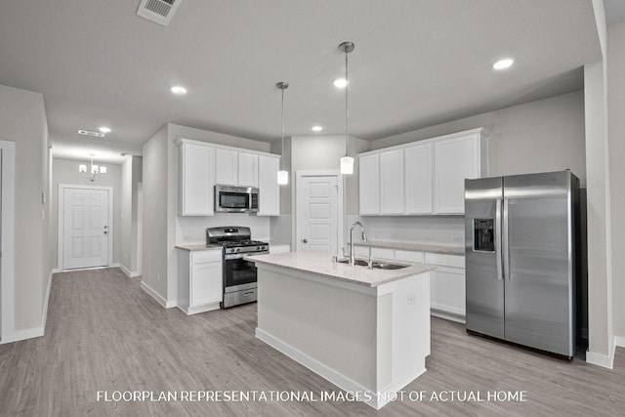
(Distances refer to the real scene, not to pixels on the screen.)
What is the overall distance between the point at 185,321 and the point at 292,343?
5.95 feet

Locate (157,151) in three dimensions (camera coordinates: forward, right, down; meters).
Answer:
(5.21, -2.64, -0.96)

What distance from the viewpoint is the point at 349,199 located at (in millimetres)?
5477

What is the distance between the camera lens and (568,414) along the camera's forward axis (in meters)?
2.13

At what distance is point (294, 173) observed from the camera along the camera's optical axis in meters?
5.45

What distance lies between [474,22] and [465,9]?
0.20 metres

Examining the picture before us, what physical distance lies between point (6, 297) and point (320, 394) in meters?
3.62

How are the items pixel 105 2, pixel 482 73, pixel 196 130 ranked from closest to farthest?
pixel 105 2, pixel 482 73, pixel 196 130

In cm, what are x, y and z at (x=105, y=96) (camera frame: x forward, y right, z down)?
(363, -245, -133)

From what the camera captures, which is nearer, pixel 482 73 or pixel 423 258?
pixel 482 73

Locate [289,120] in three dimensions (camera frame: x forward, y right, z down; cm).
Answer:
(461, -35, -132)

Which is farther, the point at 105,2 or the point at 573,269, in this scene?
the point at 573,269

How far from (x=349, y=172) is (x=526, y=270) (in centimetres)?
210

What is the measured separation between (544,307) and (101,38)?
464 cm

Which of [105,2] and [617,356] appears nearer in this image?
[105,2]

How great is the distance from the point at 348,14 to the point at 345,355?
2587mm

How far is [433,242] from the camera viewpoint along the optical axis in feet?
15.7

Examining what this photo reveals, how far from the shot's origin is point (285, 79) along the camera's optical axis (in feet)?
10.6

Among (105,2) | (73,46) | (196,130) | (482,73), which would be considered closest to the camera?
(105,2)

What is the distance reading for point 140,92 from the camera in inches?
139

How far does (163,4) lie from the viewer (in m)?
2.06

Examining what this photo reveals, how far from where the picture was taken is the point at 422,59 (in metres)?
2.81

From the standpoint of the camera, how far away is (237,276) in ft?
15.3
